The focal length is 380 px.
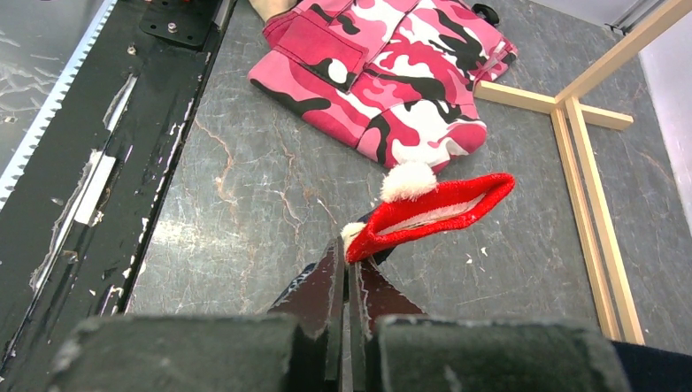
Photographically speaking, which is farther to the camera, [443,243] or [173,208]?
[443,243]

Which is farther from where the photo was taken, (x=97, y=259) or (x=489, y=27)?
(x=489, y=27)

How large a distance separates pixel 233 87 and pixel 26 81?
196 millimetres

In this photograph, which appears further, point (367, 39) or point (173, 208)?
point (367, 39)

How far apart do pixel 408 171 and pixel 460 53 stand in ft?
1.48

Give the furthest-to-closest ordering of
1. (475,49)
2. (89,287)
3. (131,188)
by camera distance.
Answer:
(475,49), (131,188), (89,287)

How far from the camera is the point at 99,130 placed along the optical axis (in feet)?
1.25

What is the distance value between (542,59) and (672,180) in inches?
10.96

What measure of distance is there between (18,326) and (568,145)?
63.9 centimetres

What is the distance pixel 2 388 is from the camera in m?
0.28

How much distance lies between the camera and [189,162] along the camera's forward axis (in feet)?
1.29

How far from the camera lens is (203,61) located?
0.45 metres

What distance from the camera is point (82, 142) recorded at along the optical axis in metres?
0.37

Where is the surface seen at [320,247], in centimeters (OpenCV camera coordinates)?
(-2.6, 5.3, 39.4)

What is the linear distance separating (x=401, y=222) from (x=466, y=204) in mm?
28

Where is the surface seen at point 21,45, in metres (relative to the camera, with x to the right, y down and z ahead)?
(-0.329, -0.153, 0.394)

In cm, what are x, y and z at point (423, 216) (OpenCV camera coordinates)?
(2.5, 0.7, 12.1)

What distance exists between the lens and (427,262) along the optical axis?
41.9cm

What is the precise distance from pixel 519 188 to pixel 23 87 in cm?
56.5

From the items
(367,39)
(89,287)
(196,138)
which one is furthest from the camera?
(367,39)

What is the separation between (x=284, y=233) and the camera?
1.279ft

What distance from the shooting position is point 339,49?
1.495ft

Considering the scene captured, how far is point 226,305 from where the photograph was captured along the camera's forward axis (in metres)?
0.35
